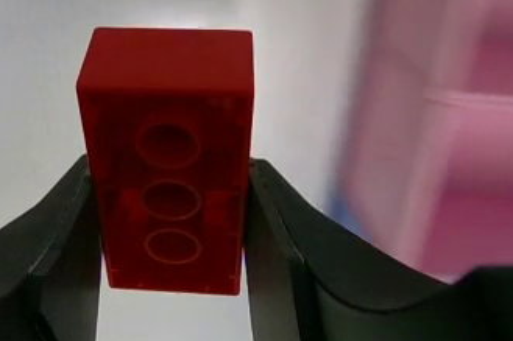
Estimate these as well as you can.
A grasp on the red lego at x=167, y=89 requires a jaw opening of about 3 centimeters.
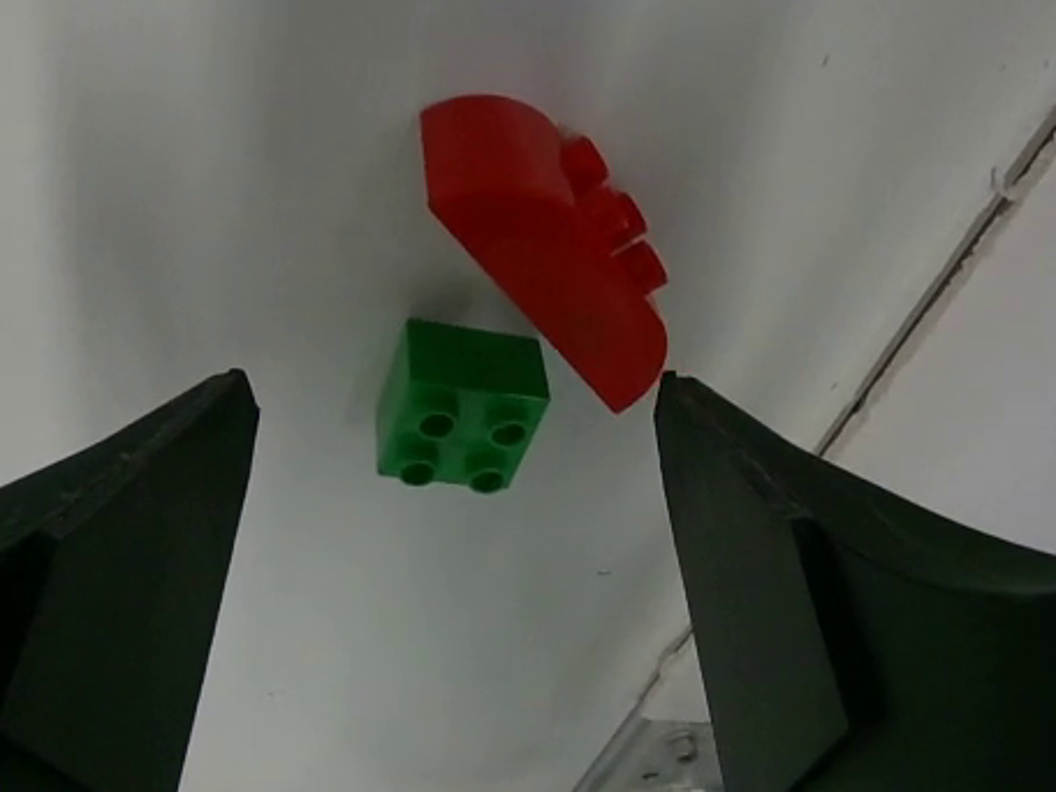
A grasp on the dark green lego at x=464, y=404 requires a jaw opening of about 4 centimeters.
